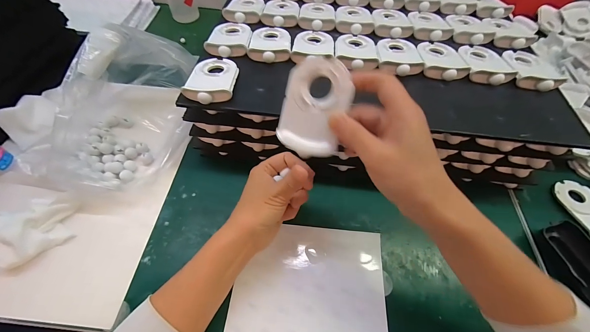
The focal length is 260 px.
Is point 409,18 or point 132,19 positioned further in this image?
point 132,19

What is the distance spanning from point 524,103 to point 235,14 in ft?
1.377

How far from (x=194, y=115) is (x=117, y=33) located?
0.161 meters

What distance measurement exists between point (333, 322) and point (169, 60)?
1.424ft

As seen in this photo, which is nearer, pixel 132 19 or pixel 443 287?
pixel 443 287

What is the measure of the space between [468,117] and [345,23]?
0.740ft

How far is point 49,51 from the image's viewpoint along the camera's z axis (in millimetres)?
469

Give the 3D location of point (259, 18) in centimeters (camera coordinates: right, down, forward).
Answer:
(-5.7, -23.4, 41.5)

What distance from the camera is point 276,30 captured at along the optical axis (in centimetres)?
40.0

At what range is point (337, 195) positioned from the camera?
0.366m

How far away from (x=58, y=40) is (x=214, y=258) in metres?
0.537

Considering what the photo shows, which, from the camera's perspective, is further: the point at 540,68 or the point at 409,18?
the point at 409,18

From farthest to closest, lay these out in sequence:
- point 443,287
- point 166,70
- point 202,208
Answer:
point 166,70, point 202,208, point 443,287

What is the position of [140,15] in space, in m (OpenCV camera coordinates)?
(-0.369, -0.357, 0.624)

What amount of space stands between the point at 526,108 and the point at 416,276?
24.4 centimetres

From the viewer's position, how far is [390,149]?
7.97 inches

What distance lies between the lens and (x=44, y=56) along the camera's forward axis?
462 mm

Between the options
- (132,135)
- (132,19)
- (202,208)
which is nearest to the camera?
(202,208)

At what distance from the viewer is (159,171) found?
0.368 meters

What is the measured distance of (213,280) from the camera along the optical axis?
25.4 cm

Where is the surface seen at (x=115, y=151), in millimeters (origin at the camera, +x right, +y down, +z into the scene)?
(-267, -21, 389)

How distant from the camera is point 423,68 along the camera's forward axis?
13.68 inches

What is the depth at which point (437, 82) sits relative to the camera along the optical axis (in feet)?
1.142
